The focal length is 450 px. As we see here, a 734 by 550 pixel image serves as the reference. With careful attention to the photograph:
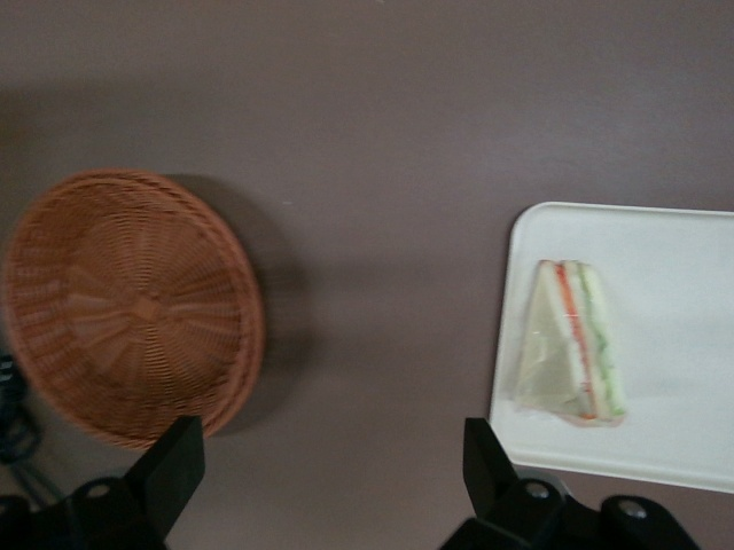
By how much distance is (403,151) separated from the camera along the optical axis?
0.426 metres

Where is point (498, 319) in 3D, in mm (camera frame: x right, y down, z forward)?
(127, 38, 441)

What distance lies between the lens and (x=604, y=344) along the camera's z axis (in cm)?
41.2

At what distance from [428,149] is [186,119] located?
24.9cm

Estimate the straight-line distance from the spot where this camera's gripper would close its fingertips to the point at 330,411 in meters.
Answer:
0.337

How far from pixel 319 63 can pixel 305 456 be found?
41.5cm

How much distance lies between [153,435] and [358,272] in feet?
0.925

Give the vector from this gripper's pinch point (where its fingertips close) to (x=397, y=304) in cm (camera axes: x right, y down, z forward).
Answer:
(4.0, -2.9, 29.0)

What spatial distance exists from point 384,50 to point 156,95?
238 mm

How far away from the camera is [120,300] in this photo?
0.487 metres

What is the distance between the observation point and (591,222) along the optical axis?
408 mm

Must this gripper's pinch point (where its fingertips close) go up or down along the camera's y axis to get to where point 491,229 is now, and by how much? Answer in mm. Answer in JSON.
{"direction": "up", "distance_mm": 102}

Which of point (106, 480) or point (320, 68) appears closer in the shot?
point (106, 480)

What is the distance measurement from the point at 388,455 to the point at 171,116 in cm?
42.6

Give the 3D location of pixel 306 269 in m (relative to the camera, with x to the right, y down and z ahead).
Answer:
(-0.065, -0.012, 0.461)

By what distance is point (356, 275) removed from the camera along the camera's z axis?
45.5cm

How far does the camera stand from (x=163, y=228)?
0.461 metres

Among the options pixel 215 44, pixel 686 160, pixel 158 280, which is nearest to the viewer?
pixel 686 160

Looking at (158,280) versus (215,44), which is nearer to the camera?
(215,44)

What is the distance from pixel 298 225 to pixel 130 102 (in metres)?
0.219

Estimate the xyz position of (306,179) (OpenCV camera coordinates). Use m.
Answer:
(-0.063, -0.102, 0.445)

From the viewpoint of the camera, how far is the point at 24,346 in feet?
1.562

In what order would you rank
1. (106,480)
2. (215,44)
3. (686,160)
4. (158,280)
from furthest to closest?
(158,280) → (215,44) → (686,160) → (106,480)

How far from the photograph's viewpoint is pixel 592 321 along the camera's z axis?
0.410 meters

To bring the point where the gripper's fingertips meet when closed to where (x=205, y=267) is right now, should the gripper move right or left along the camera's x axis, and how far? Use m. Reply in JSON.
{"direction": "left", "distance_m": 0.158}

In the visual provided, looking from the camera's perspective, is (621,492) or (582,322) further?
(621,492)

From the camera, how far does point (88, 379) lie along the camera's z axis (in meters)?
0.501
